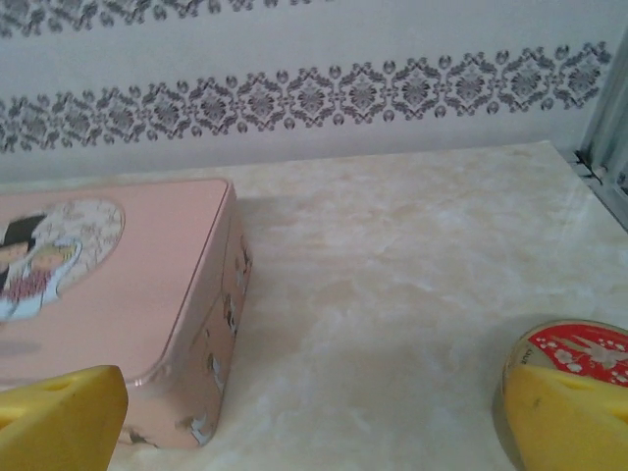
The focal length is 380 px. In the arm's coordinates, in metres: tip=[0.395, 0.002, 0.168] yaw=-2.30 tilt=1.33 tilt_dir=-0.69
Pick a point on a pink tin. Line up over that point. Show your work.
Pink tin: at (108, 284)
Going straight down, the gripper lands: below the image
Error right in the image ≈ -0.138 m
Error up in the image ≈ 0.110 m
Image right, in the arm's axes = (cos(yaw), sin(yaw)) = (cos(-2.30), sin(-2.30)) = (-0.666, -0.746)
Image up, in the arm's axes = (-sin(yaw), cos(yaw)) = (0.746, -0.666)
Move = error right · image right + error up · image up = -0.138 · (-0.666, -0.746) + 0.110 · (0.746, -0.666) = (0.174, 0.030) m
Target = tip + move = (0.395, 0.002) + (0.174, 0.030) = (0.569, 0.032) m
Distance to move = √(0.174² + 0.030²) = 0.177 m
Lined up before moving (within 0.02 m)? 0.177 ≥ 0.02, so no
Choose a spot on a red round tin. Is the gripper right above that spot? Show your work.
Red round tin: at (580, 352)
Going straight down, the gripper lands: below the image
Error right in the image ≈ 0.132 m
Error up in the image ≈ 0.074 m
Image right, in the arm's axes = (cos(yaw), sin(yaw)) = (cos(-2.30), sin(-2.30)) = (-0.666, -0.746)
Image up, in the arm's axes = (-sin(yaw), cos(yaw)) = (0.746, -0.666)
Move = error right · image right + error up · image up = 0.132 · (-0.666, -0.746) + 0.074 · (0.746, -0.666) = (-0.033, -0.148) m
Target = tip + move = (0.395, 0.002) + (-0.033, -0.148) = (0.362, -0.146) m
Distance to move = √((-0.033)² + (-0.148)²) = 0.152 m
Lined up (within 0.02 m)? 0.152 ≥ 0.02, so no
